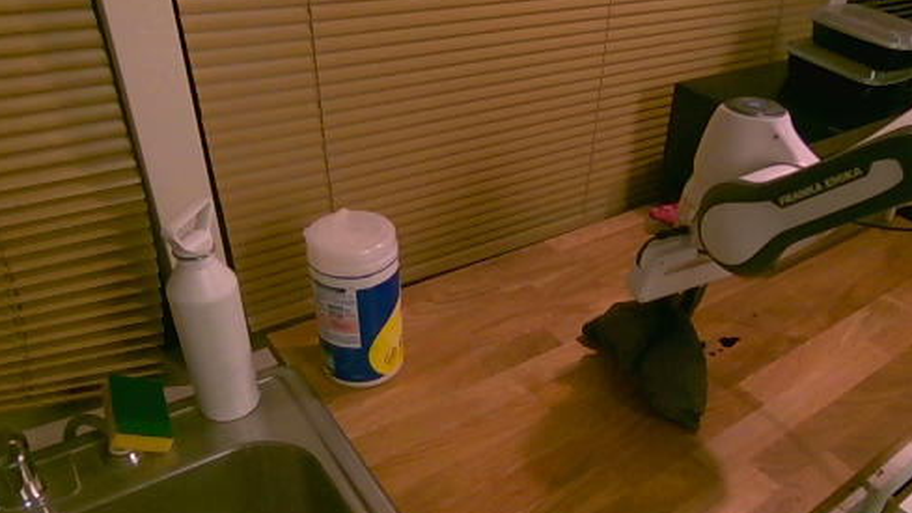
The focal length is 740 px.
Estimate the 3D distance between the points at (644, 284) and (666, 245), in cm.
5.3
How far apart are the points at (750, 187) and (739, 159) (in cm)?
9.6
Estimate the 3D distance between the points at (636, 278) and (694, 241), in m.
0.081
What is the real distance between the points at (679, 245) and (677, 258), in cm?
1.6
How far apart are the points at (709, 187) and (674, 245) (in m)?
0.085
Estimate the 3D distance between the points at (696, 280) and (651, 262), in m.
0.097
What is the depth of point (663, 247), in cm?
87.7
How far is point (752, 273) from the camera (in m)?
0.739
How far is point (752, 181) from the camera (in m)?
0.739
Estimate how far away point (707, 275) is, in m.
0.945
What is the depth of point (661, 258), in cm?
86.8
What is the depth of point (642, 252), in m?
0.867
